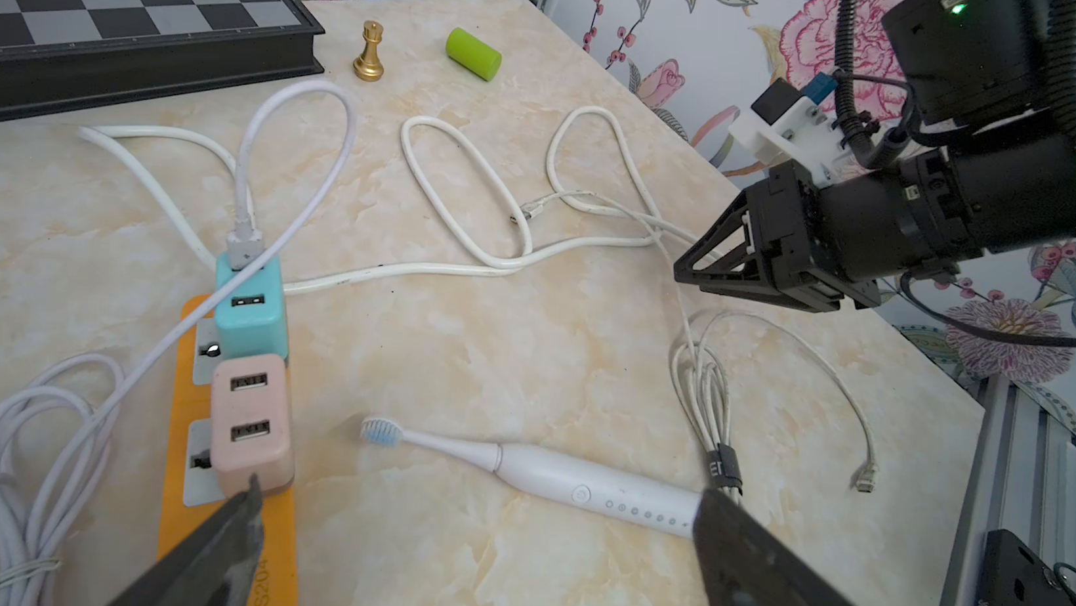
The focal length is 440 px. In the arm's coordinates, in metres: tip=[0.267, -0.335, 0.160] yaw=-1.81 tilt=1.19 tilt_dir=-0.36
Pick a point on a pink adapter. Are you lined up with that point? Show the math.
Pink adapter: pixel (251, 422)
Going straight down, the gripper lands at: (386, 597)
Gap right in the picture ~ -0.065 m
Gap up in the picture ~ 0.041 m
Picture right, in the arm's axes = (cos(yaw), sin(yaw)) = (cos(-1.81), sin(-1.81)) = (-0.237, -0.972)
Picture up, in the arm's axes = (-sin(yaw), cos(yaw)) = (0.972, -0.237)
Move = gap right * picture right + gap up * picture up = -0.065 * (-0.237, -0.972) + 0.041 * (0.972, -0.237) = (0.055, 0.053) m
Target = tip + move = (0.267, -0.335) + (0.055, 0.053) = (0.322, -0.282) m
Length of the move = sqrt(0.055**2 + 0.053**2) = 0.076 m
Lined up (within 0.02 m)? 0.076 >= 0.02, so no
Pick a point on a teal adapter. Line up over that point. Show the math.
Teal adapter: pixel (251, 314)
Going straight down, the gripper lands at: (386, 597)
Gap right in the picture ~ -0.077 m
Gap up in the picture ~ 0.081 m
Picture right, in the arm's axes = (cos(yaw), sin(yaw)) = (cos(-1.81), sin(-1.81)) = (-0.237, -0.972)
Picture up, in the arm's axes = (-sin(yaw), cos(yaw)) = (0.972, -0.237)
Move = gap right * picture right + gap up * picture up = -0.077 * (-0.237, -0.972) + 0.081 * (0.972, -0.237) = (0.097, 0.056) m
Target = tip + move = (0.267, -0.335) + (0.097, 0.056) = (0.364, -0.279) m
Length of the move = sqrt(0.097**2 + 0.056**2) = 0.112 m
Lined up already (within 0.02 m)? 0.112 >= 0.02, so no
